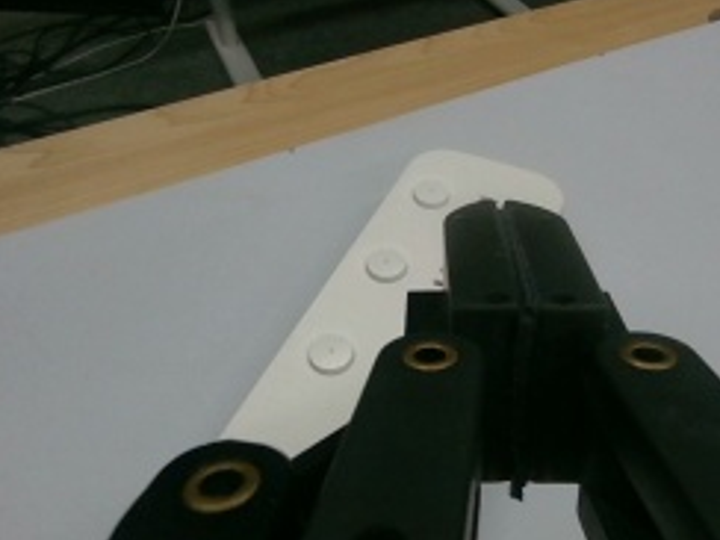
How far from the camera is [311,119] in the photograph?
0.384 metres

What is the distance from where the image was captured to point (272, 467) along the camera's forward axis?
0.211 feet

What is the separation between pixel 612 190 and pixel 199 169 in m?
0.216

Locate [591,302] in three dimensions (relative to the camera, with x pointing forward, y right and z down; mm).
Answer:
(79, 30, 4)

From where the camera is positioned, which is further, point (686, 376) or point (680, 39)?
point (680, 39)

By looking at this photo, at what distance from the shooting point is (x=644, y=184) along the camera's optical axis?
0.992 ft

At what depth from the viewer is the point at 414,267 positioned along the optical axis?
0.765 ft

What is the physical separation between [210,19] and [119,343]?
5.323ft

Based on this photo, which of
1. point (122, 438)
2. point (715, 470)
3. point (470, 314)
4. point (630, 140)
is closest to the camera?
point (715, 470)

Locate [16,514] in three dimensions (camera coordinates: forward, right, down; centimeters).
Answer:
(22.0, -10.9, 7.9)

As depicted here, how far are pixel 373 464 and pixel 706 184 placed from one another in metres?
0.302

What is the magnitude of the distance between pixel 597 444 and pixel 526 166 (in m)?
0.258

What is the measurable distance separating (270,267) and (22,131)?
142.8cm

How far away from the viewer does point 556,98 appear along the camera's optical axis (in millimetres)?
352

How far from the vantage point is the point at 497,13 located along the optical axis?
1699 millimetres

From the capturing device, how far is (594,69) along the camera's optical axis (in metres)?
0.370

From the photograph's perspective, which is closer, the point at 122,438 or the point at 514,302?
the point at 514,302

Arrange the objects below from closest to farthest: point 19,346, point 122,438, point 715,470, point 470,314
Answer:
point 715,470
point 470,314
point 122,438
point 19,346

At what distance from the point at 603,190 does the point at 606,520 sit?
0.838 feet

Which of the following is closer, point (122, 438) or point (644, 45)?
point (122, 438)

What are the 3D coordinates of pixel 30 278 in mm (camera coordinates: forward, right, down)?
(289, -135, 4)

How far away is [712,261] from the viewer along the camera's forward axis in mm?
267

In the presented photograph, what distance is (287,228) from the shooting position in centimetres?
29.7
